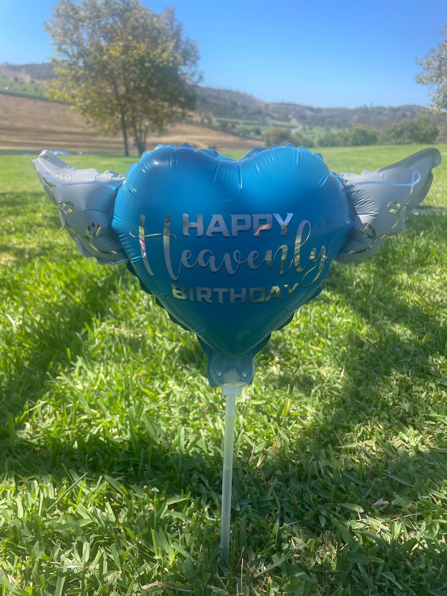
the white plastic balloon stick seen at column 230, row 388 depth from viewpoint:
17 inches.
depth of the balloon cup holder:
17 inches.
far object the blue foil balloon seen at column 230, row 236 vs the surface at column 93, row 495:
The surface at column 93, row 495.
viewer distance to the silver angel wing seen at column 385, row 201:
16 inches.
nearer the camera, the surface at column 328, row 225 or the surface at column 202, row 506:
The surface at column 328, row 225.
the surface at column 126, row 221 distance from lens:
15 inches.
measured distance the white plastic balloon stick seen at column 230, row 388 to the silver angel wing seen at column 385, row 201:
9 inches.
